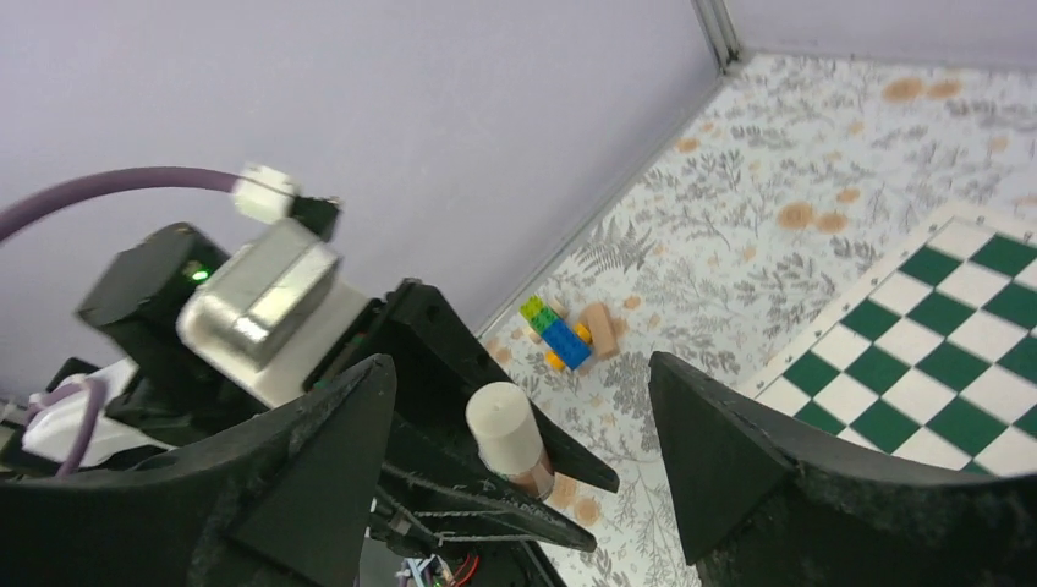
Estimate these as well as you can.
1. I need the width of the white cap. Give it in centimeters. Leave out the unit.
2.2
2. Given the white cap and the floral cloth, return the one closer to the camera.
white cap
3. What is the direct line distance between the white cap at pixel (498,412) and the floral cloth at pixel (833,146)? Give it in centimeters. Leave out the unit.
61.5
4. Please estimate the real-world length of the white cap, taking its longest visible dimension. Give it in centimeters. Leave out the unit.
3.7
